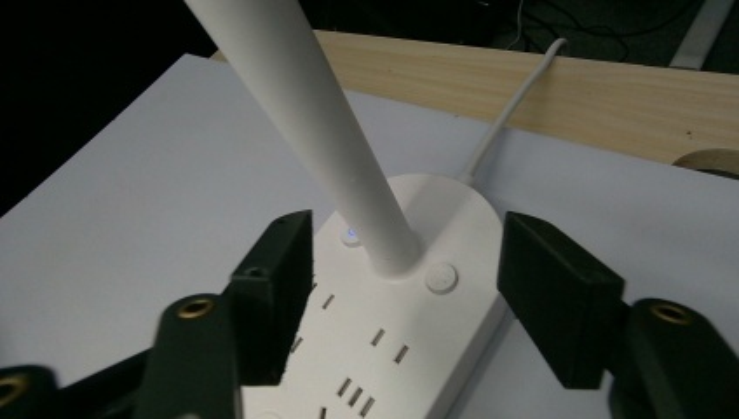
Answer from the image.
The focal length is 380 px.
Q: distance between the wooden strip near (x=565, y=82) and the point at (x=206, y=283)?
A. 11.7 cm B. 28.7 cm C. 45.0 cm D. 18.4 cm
B.
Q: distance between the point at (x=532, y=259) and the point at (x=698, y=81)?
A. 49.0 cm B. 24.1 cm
B.
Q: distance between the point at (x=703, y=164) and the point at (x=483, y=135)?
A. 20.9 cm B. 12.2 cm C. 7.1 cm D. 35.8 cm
B.
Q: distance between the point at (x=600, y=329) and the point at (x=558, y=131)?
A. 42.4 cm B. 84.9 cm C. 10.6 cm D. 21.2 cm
D.
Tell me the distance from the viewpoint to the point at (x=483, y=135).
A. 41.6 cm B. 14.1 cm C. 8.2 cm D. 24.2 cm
D.
